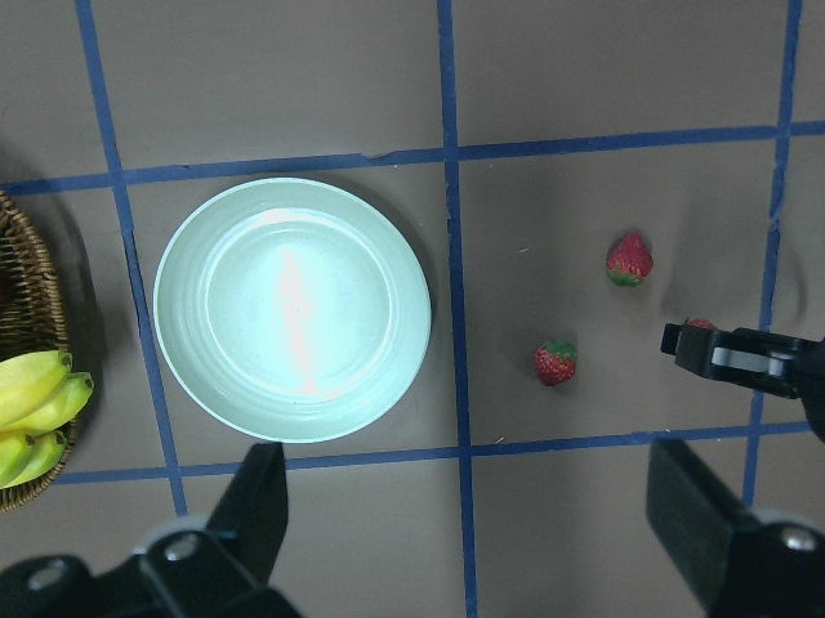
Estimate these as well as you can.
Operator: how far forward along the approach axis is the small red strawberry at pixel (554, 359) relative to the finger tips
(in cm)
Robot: 28.3
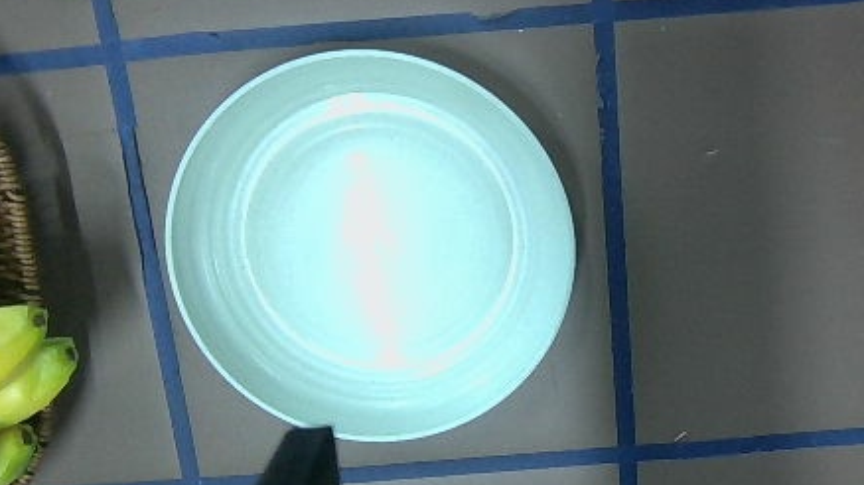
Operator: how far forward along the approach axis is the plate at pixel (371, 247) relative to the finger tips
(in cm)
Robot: 30.3
